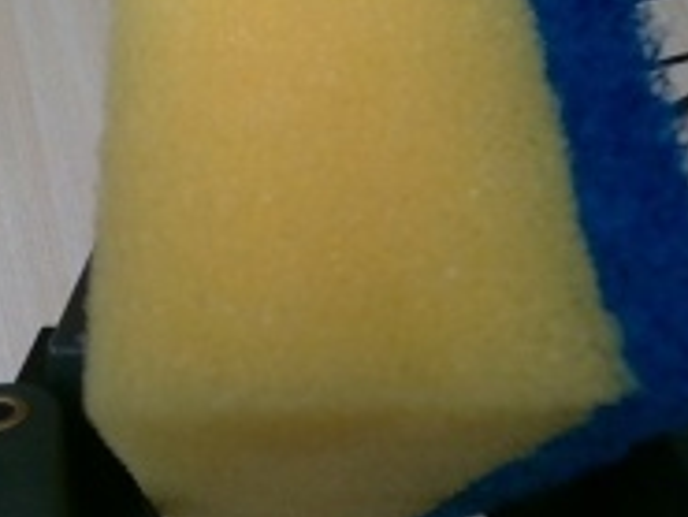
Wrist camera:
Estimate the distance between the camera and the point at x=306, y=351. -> 4.9 cm.
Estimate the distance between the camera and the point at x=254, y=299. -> 4.9 cm.
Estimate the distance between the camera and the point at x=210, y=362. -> 4.8 cm.
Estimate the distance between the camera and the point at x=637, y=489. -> 7.5 cm.
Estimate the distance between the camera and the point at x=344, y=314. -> 5.0 cm.
